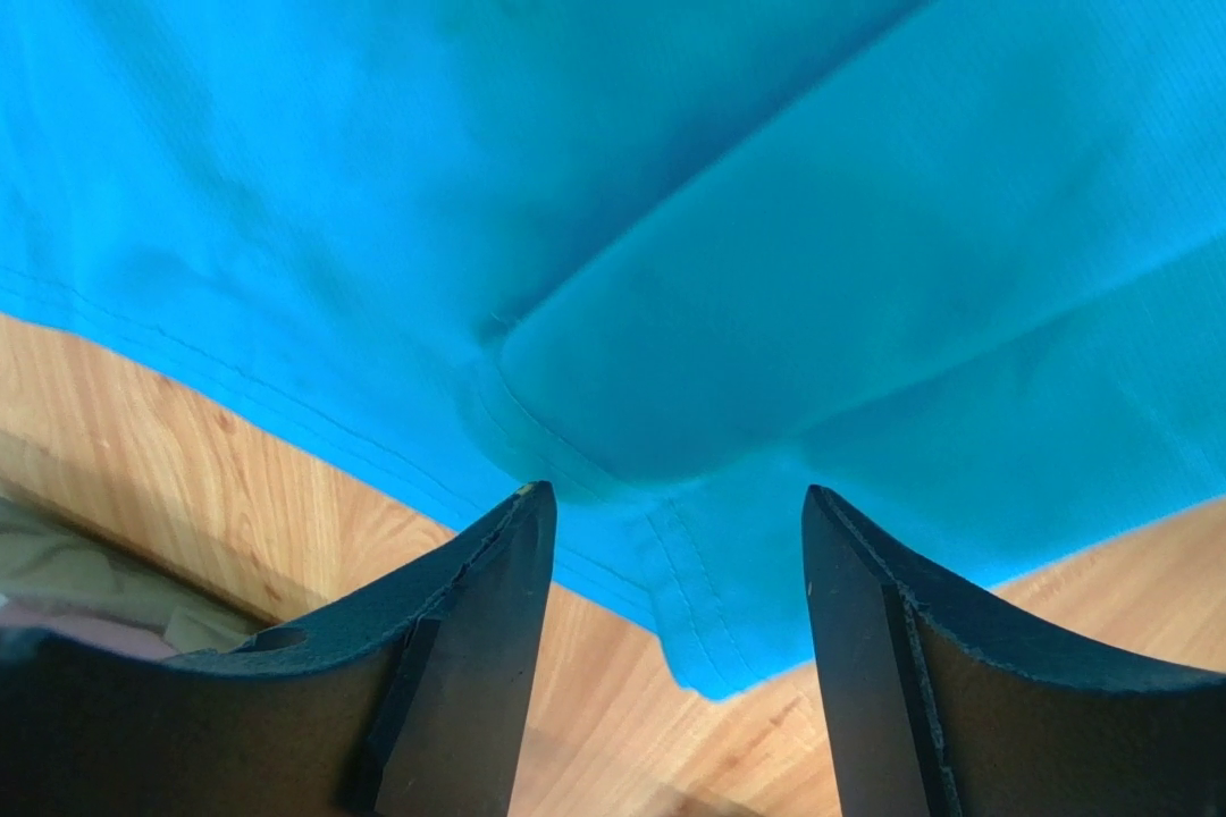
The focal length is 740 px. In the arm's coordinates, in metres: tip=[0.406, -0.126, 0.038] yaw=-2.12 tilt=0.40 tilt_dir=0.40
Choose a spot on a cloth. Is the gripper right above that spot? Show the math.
Cloth: pixel (941, 257)
Where the gripper would land: (698, 470)
Gap right in the image ≈ 0.038 m
Gap up in the image ≈ 0.054 m
Image right, in the arm's axes = (cos(yaw), sin(yaw)) = (cos(-2.12), sin(-2.12)) = (-0.522, -0.853)
Image up, in the arm's axes = (-sin(yaw), cos(yaw)) = (0.853, -0.522)
Move = gap right × image right + gap up × image up = 0.038 × (-0.522, -0.853) + 0.054 × (0.853, -0.522) = (0.026, -0.061) m
New position = tip + move = (0.406, -0.126) + (0.026, -0.061) = (0.432, -0.187) m
Distance to move = √(0.026² + (-0.061)²) = 0.066 m
Lined up (within 0.02 m)? 0.066 ≥ 0.02, so no
